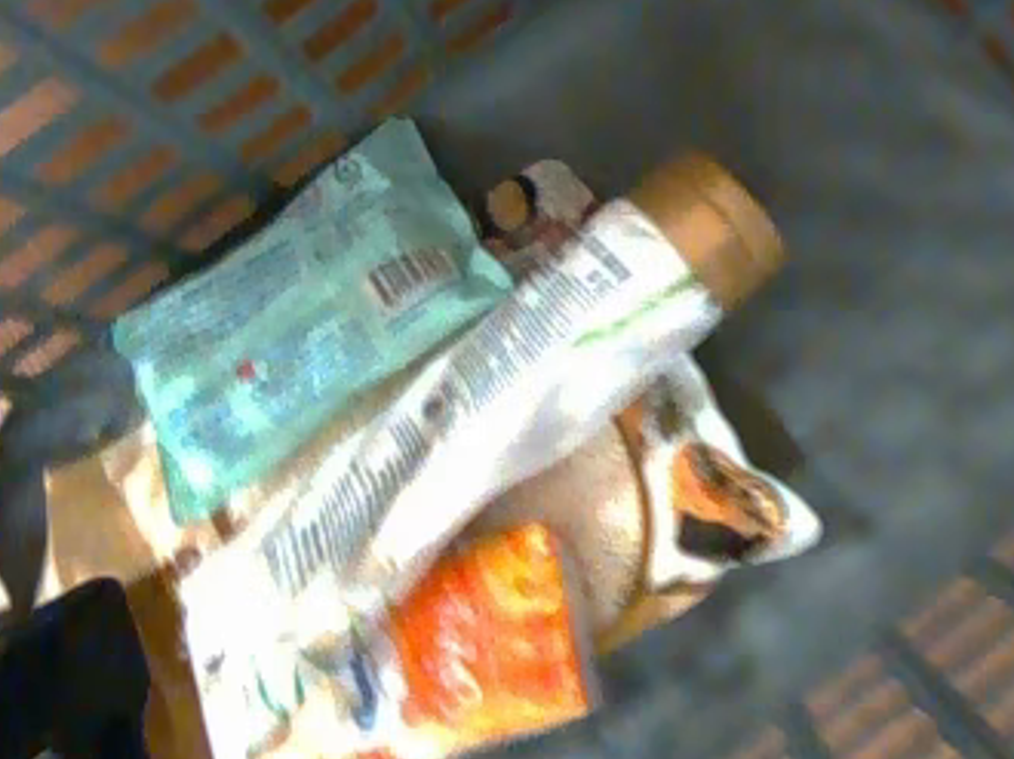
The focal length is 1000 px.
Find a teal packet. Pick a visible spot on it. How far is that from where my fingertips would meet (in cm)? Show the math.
Where the fingertips would meet: pixel (635, 629), depth ≈ 9.5 cm
Teal packet: pixel (367, 275), depth ≈ 30.4 cm
Forward = object depth - fingertip depth = 30.4 - 9.5 = 20.9 cm
Right of the fingertips ≈ -8.4 cm
Down from the fingertips ≈ -3.4 cm
Total distance = √(forward² + right² + down²) = √(20.9² + (-8.4)² + (-3.4)²) = 22.8 cm
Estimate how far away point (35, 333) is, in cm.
30.5
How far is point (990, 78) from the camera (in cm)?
33.0
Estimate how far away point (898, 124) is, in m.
0.342
